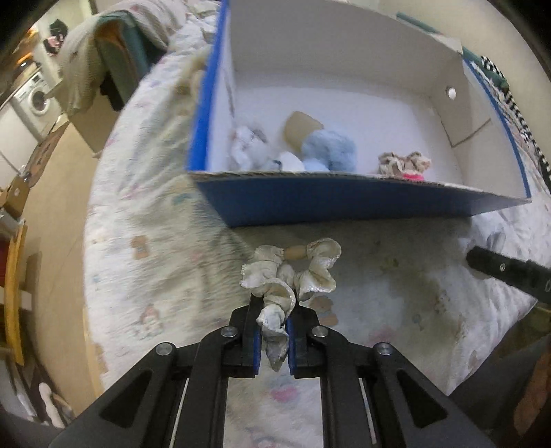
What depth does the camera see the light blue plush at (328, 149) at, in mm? 166
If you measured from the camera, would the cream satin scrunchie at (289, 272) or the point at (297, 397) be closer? cream satin scrunchie at (289, 272)
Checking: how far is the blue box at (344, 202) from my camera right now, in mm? 117
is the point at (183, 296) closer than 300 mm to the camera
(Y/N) Y.
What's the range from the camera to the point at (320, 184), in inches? 3.5
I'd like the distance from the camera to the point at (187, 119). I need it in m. 0.237
